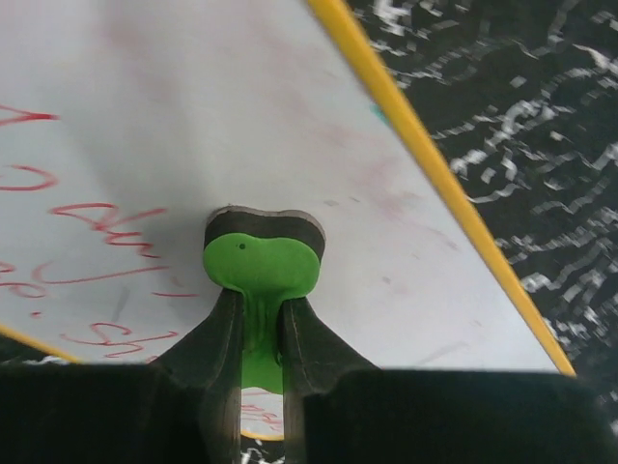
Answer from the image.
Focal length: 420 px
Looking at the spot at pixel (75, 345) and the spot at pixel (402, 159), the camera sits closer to the spot at pixel (402, 159).
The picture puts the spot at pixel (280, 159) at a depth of 11.9 cm.
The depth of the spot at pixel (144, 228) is 13.8 cm.
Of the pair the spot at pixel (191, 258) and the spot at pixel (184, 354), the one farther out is the spot at pixel (191, 258).
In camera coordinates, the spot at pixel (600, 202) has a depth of 38.2 cm.
